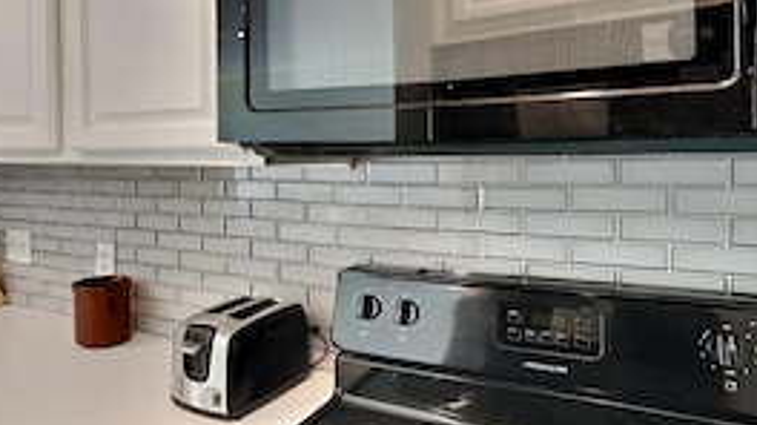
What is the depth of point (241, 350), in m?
1.171
